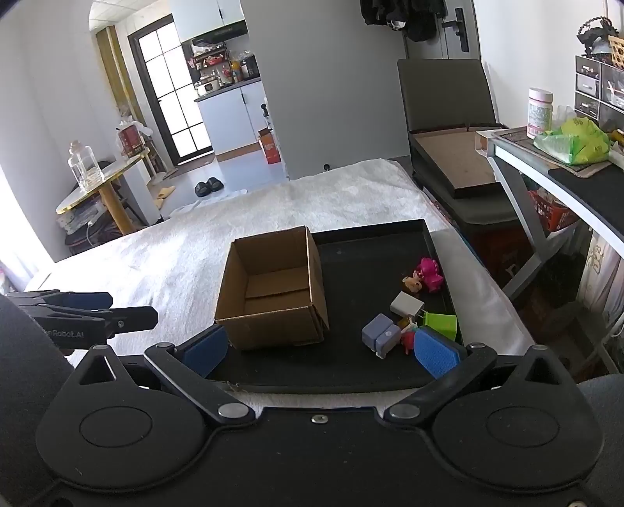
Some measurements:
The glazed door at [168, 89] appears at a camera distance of 258 centimetres.
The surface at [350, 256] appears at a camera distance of 58 centimetres.
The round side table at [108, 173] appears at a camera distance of 95 centimetres.
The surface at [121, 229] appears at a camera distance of 116 centimetres.
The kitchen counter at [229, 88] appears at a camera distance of 234 centimetres.
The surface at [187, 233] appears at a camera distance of 83 centimetres.
